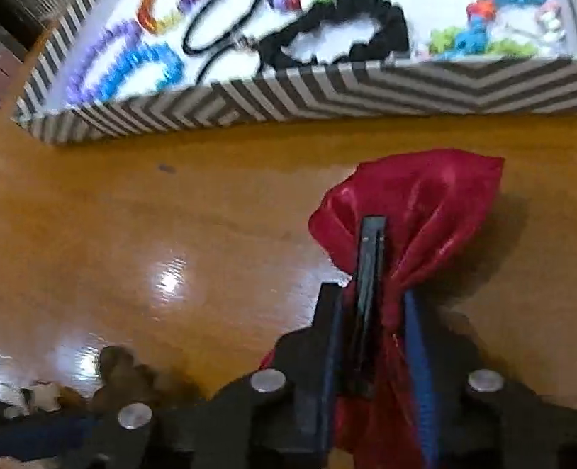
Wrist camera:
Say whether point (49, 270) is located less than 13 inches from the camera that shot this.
Yes.
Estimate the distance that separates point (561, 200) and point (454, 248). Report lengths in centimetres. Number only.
5.1
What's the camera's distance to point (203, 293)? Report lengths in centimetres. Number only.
18.1
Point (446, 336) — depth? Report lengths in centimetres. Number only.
9.4
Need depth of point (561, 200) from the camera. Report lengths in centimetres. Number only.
13.2
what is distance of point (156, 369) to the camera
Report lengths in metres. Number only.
0.178
